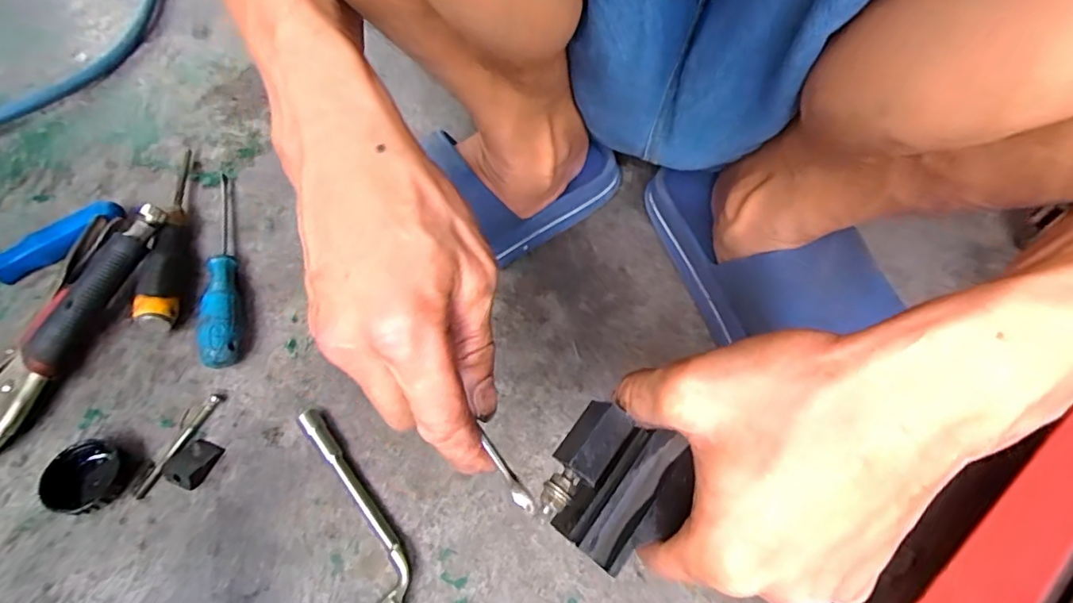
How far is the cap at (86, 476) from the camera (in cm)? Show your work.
Edges: (40, 477), (121, 477)
True size ~ 5.2 cm
Size in the image = 121 - 40 = 81 px
Focal length ~ 530 px
Depth = focal length * true size / size in the image = 530 * 5.2 / 81 = 34.0 cm
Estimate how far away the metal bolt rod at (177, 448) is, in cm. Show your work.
Edges: (221, 393), (134, 497)
True size ~ 9.3 cm
Size in the image = sqrt((221 - 134)**2 + (497 - 393)**2) = 136 px
Depth = focal length * true size / size in the image = 530 * 9.3 / 136 = 36.2 cm
